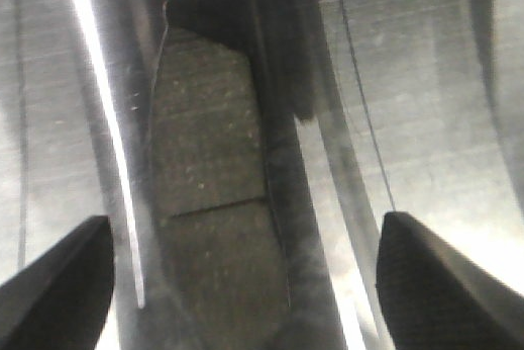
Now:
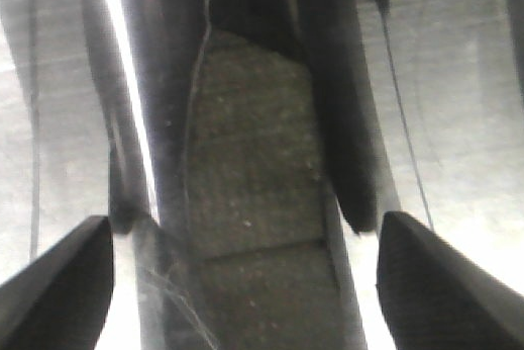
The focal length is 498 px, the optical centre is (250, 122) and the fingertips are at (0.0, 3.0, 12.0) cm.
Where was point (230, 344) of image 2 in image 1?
[189, 293]
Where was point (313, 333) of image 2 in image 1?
[259, 278]
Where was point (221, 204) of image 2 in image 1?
[179, 170]
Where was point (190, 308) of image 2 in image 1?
[157, 268]
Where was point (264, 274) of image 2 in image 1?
[216, 229]
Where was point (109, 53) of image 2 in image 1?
[81, 51]
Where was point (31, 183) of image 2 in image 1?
[18, 162]
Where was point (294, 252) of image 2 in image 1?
[240, 209]
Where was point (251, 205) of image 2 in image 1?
[204, 170]
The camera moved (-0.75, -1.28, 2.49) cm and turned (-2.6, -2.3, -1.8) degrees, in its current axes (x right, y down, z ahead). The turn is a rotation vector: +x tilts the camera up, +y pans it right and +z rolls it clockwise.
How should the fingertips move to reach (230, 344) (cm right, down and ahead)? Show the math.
Match in image 1: (189, 293)
Lens distortion: small
With the camera's turn undone = (189, 293) rotated by (2.6, 2.3, 1.8) degrees = (205, 266)
Disparity in y = 266 - 344 = -78 px
Pixels from centre = 266 - 122 = 144 px
Depth = (focal length × move down - pixels from centre × move ahead) / disparity = (498 × (-1.28) - 144 × 2.49) / (-78) = (-637.44 - 358.56) / (-78) = -996 / (-78) = 12.8 cm
Right of the camera = (x - centre x) × depth / focal length = (230 - 250) × 12.8 / 498 = -0.5 cm
Down from the camera = (y - centre y) × depth / focal length = (344 - 122) × 12.8 / 498 = 5.7 cm
From the fingertips = (right, down, depth) - fingertips = (-0.5, 5.7, 12.8) - (0.0, 3.0, 12.0) = (-0.5, 2.7, 0.8) cm
Between the fingers? no
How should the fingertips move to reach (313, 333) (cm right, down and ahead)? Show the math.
Match in image 1: (259, 278)
Lens distortion: small
With the camera's turn undone = (259, 278) rotated by (2.6, 2.3, 1.8) degrees = (274, 254)
Disparity in y = 254 - 333 = -79 px
Pixels from centre = 254 - 122 = 132 px
Depth = (focal length × move down - pixels from centre × move ahead) / disparity = (498 × (-1.28) - 132 × 2.49) / (-79) = (-637.44 - 328.68) / (-79) = -966.12 / (-79) = 12.2 cm
Right of the camera = (x - centre x) × depth / focal length = (313 - 250) × 12.2 / 498 = 1.5 cm
Down from the camera = (y - centre y) × depth / focal length = (333 - 122) × 12.2 / 498 = 5.2 cm
From the fingertips = (right, down, depth) - fingertips = (1.5, 5.2, 12.2) - (0.0, 3.0, 12.0) = (1.5, 2.2, 0.2) cm
Between the fingers? no
